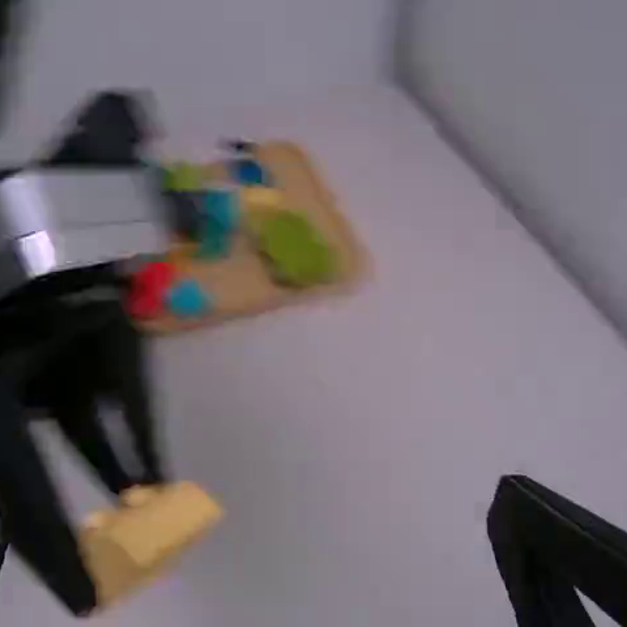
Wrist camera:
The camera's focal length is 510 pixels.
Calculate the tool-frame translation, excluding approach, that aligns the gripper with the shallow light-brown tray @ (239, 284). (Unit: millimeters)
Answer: 9 mm to the left and 124 mm down.
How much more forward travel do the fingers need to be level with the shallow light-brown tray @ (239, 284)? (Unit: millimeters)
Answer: Roughly 417 mm.
